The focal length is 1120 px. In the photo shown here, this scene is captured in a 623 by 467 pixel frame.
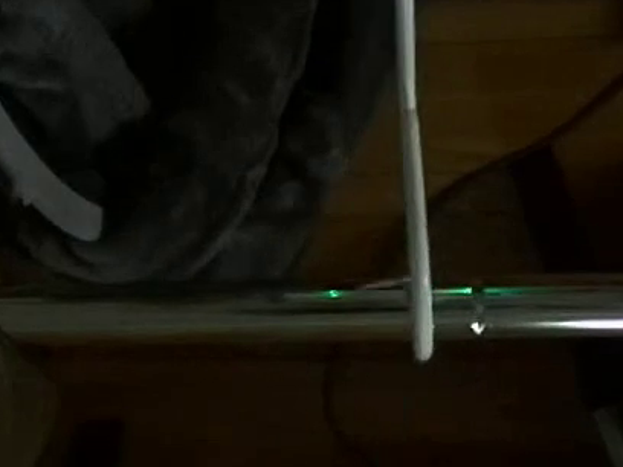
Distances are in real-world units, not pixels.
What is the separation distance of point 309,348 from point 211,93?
85.9 centimetres

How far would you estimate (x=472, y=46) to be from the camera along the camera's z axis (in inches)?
48.01

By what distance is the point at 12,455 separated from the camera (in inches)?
48.19

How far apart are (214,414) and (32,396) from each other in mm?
267

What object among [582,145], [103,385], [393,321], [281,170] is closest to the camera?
[393,321]

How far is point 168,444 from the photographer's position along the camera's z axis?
1484 mm

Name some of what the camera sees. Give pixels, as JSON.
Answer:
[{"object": "hanger", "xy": [408, 122]}]

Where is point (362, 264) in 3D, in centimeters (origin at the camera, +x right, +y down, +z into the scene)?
(6.0, 4.0, 137.8)

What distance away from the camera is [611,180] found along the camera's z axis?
4.236 feet

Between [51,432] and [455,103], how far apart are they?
64.4 centimetres

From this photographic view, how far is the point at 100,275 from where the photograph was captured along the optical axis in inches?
20.26

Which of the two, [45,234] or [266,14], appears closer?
[45,234]

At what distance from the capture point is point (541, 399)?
57.70 inches

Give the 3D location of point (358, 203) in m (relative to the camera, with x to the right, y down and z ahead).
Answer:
(0.052, -0.033, 1.338)

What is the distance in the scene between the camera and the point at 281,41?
0.69 metres

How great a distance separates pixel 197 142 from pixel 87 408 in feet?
3.16

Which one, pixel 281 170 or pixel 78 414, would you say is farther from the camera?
pixel 78 414

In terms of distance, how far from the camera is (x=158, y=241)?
20.42 inches
